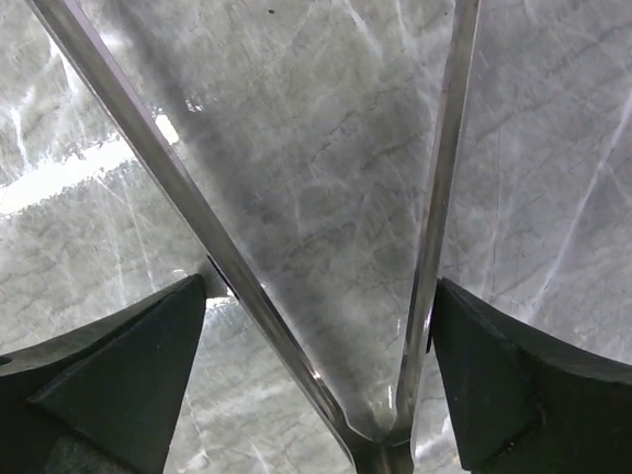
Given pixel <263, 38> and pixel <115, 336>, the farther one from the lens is pixel <263, 38>.
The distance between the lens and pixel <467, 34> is 4.9 inches.
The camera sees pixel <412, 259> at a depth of 5.9 inches.
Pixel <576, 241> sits 5.8 inches from the camera.
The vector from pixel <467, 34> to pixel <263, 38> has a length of 2.3 inches.
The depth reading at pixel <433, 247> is 5.8 inches.
